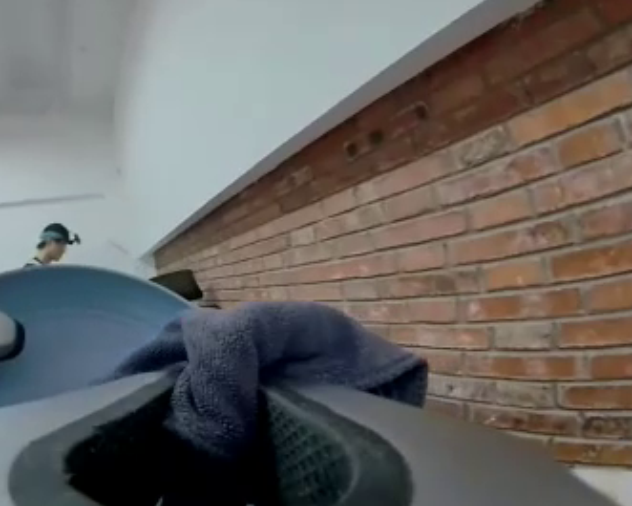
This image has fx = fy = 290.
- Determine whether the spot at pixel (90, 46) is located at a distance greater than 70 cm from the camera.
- yep
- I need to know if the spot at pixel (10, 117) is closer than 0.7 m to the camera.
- nope
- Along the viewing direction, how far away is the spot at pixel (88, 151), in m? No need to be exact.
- 2.35 m, roughly.
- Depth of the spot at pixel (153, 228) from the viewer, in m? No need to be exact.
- About 1.82 m from the camera.
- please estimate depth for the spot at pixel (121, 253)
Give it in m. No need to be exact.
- Maybe 2.49 m.
